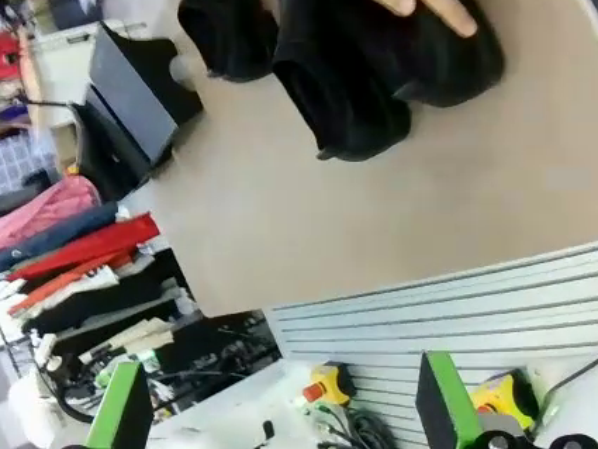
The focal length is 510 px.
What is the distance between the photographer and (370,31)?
39.3 centimetres

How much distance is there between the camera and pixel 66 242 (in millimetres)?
2173

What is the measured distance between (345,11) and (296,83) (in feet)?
0.38

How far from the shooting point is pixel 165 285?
2370 mm

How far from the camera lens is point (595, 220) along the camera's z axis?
0.37 m

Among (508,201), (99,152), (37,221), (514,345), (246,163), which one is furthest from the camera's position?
(37,221)

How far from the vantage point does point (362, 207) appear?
62.6 cm

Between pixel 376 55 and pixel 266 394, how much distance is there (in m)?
0.96

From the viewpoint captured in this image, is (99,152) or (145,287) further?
(145,287)

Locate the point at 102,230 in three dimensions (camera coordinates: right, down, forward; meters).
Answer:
(-0.918, 0.027, 2.267)

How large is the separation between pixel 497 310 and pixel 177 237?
83.5cm

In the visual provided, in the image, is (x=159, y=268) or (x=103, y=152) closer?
(x=103, y=152)

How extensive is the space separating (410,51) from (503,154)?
13.4 cm

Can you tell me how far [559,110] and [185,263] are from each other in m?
1.08

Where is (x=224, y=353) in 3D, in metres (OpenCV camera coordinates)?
(-0.540, 0.948, 3.633)

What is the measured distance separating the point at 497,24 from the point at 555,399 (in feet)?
1.61

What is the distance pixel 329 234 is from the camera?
707 mm

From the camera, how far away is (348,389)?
109.7 centimetres

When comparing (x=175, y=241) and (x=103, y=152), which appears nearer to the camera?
(x=103, y=152)

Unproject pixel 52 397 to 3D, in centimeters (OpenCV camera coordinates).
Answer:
(-54.5, 38.8, 100.3)

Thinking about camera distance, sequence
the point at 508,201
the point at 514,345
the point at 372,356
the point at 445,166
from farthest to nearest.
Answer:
the point at 372,356, the point at 514,345, the point at 445,166, the point at 508,201

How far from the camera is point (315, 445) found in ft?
4.41

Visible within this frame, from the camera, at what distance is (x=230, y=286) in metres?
1.10
